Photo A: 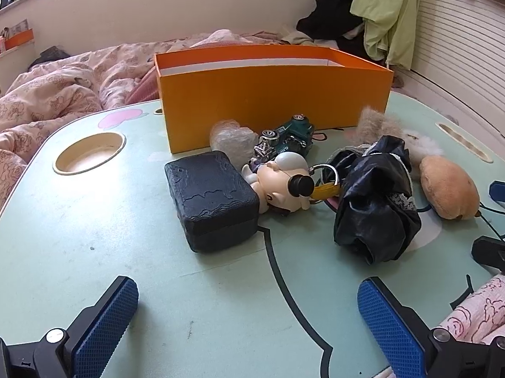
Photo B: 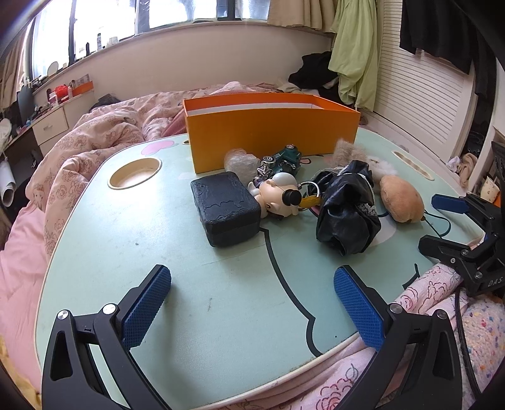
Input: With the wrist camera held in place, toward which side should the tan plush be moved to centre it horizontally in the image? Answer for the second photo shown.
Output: Left
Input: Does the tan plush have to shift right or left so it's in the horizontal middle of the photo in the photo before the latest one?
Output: Left
